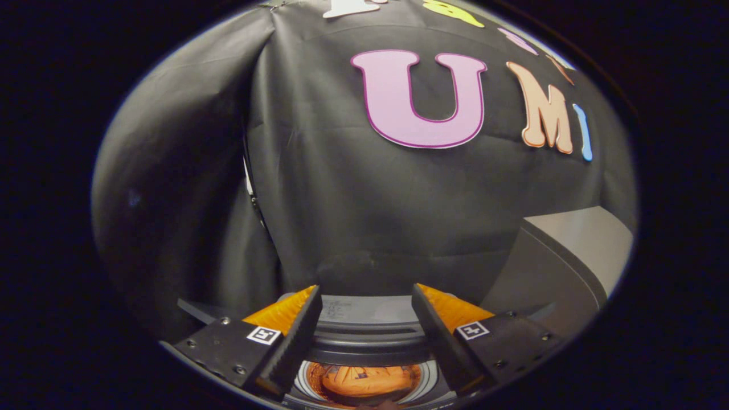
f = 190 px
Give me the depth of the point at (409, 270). Approximately 34.7 centimetres
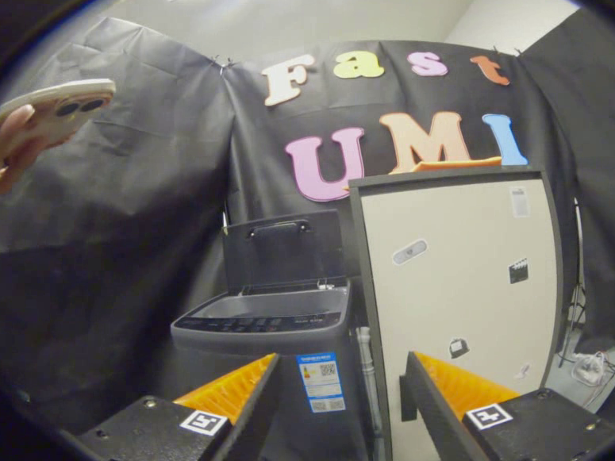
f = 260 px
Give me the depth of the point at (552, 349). Approximately 27.2 centimetres
